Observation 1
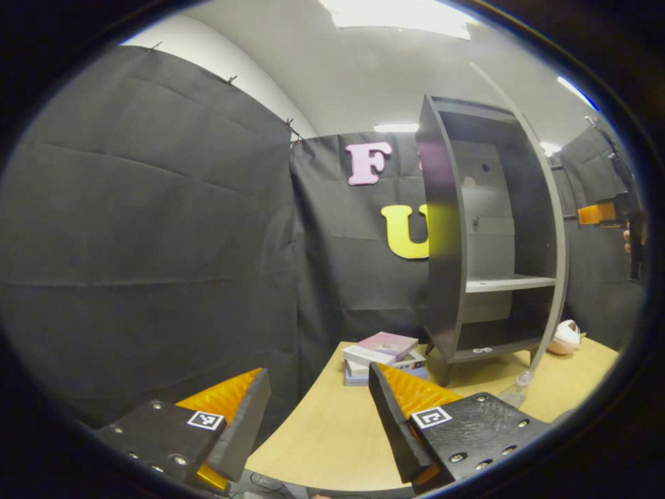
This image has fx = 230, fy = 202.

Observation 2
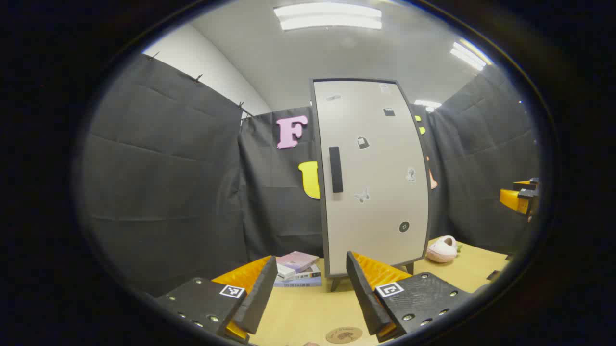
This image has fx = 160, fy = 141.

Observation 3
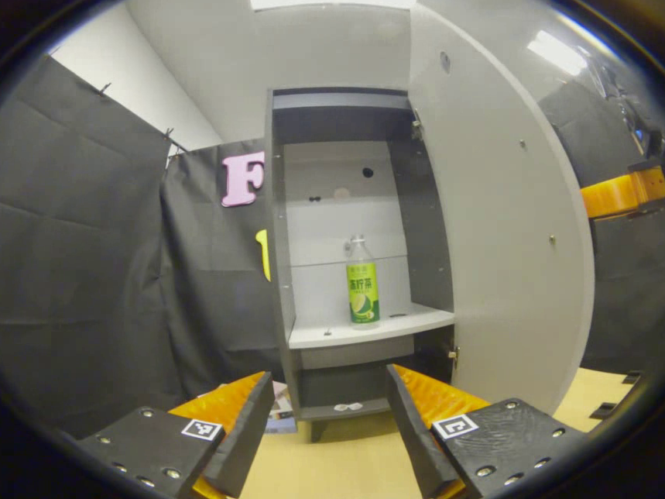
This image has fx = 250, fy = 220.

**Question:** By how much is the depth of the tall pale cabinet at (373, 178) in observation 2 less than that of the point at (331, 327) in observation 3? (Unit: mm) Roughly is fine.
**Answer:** 105 mm

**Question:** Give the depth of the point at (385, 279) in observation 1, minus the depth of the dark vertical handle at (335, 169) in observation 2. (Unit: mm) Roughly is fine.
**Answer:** 649 mm

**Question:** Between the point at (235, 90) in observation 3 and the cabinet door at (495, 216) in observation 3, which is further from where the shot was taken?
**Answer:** the point at (235, 90) in observation 3

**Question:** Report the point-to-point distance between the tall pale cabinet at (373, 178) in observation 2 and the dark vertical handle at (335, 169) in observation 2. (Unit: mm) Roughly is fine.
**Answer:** ~125 mm

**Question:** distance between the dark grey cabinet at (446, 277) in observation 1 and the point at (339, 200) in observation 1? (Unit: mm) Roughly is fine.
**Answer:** ~845 mm

